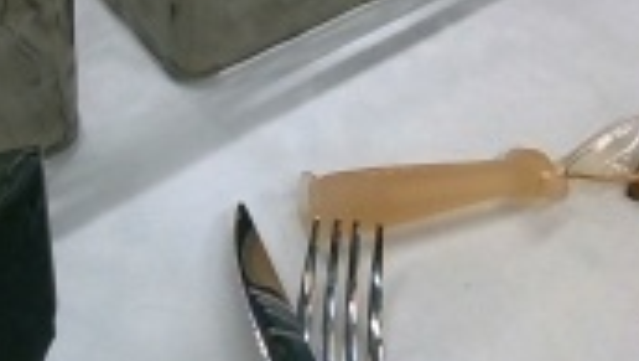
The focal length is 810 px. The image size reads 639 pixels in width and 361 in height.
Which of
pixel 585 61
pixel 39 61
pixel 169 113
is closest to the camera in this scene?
pixel 39 61

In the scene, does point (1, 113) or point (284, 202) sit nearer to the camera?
point (1, 113)

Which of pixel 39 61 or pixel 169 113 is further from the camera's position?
pixel 169 113

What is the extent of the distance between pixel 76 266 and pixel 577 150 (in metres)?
0.164

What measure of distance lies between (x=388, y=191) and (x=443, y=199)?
1.9cm

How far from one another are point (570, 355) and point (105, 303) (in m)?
0.125

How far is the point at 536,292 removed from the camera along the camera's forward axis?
23.5 cm

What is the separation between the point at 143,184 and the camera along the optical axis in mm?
233

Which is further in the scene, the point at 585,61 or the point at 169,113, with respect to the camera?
the point at 585,61

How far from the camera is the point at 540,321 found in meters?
0.229

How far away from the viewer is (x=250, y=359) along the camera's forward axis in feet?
0.680

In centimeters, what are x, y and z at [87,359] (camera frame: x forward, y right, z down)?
(19.9, -5.7, 4.4)

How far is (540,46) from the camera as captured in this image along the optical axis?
0.299 m

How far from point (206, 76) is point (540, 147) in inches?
4.41

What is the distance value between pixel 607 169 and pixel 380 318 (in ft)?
0.328

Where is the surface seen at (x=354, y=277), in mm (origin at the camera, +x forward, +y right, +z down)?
(225, 9, 26)

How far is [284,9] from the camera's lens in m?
0.258

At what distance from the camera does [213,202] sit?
23.4cm

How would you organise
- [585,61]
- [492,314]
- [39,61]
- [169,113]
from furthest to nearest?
[585,61], [169,113], [492,314], [39,61]

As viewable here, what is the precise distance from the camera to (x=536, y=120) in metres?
0.275

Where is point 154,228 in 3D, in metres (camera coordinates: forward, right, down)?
(0.224, -0.046, 0.013)

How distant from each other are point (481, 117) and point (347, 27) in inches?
2.25

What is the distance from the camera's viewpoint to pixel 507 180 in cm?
25.1
